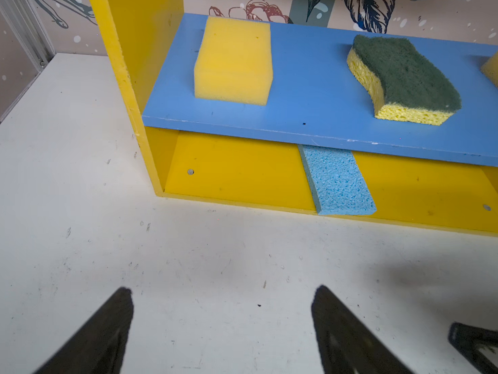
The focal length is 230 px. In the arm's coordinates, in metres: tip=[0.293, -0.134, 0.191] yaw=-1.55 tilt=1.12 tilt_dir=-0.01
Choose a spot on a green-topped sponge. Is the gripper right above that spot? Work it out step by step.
Green-topped sponge: at (413, 92)
Where the gripper would land: (208, 328)
Gap right in the image ≈ 0.177 m
Gap up in the image ≈ 0.158 m
Image right, in the arm's axes = (cos(yaw), sin(yaw)) = (cos(-1.55), sin(-1.55)) = (0.021, -1.000)
Image up, in the arm's axes = (-sin(yaw), cos(yaw)) = (1.000, 0.021)
Move = gap right × image right + gap up × image up = 0.177 × (0.021, -1.000) + 0.158 × (1.000, 0.021) = (0.162, -0.174) m
Target = tip + move = (0.293, -0.134) + (0.162, -0.174) = (0.455, -0.308) m
Length of the move = √(0.162² + (-0.174)²) = 0.238 m
Lined up (within 0.02 m)? 0.238 ≥ 0.02, so no
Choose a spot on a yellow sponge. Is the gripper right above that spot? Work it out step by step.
Yellow sponge: at (234, 74)
Where the gripper would land: (208, 328)
Gap right in the image ≈ 0.013 m
Gap up in the image ≈ 0.166 m
Image right, in the arm's axes = (cos(yaw), sin(yaw)) = (cos(-1.55), sin(-1.55)) = (0.021, -1.000)
Image up, in the arm's axes = (-sin(yaw), cos(yaw)) = (1.000, 0.021)
Move = gap right × image right + gap up × image up = 0.013 × (0.021, -1.000) + 0.166 × (1.000, 0.021) = (0.166, -0.010) m
Target = tip + move = (0.293, -0.134) + (0.166, -0.010) = (0.459, -0.144) m
Length of the move = √(0.166² + (-0.010)²) = 0.166 m
Lined up (within 0.02 m)? 0.166 ≥ 0.02, so no
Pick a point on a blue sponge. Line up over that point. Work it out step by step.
Blue sponge: at (336, 180)
Where the gripper would land: (208, 328)
Gap right in the image ≈ 0.173 m
Gap up in the image ≈ 0.161 m
Image right, in the arm's axes = (cos(yaw), sin(yaw)) = (cos(-1.55), sin(-1.55)) = (0.021, -1.000)
Image up, in the arm's axes = (-sin(yaw), cos(yaw)) = (1.000, 0.021)
Move = gap right × image right + gap up × image up = 0.173 × (0.021, -1.000) + 0.161 × (1.000, 0.021) = (0.165, -0.170) m
Target = tip + move = (0.293, -0.134) + (0.165, -0.170) = (0.458, -0.304) m
Length of the move = √(0.165² + (-0.170)²) = 0.237 m
Lined up before moving (within 0.02 m)? 0.237 ≥ 0.02, so no
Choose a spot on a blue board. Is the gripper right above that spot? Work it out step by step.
Blue board: at (318, 111)
Where the gripper would land: (208, 328)
Gap right in the image ≈ 0.098 m
Gap up in the image ≈ 0.157 m
Image right, in the arm's axes = (cos(yaw), sin(yaw)) = (cos(-1.55), sin(-1.55)) = (0.021, -1.000)
Image up, in the arm's axes = (-sin(yaw), cos(yaw)) = (1.000, 0.021)
Move = gap right × image right + gap up × image up = 0.098 × (0.021, -1.000) + 0.157 × (1.000, 0.021) = (0.159, -0.095) m
Target = tip + move = (0.293, -0.134) + (0.159, -0.095) = (0.452, -0.229) m
Length of the move = √(0.159² + (-0.095)²) = 0.185 m
Lined up (within 0.02 m)? 0.185 ≥ 0.02, so no
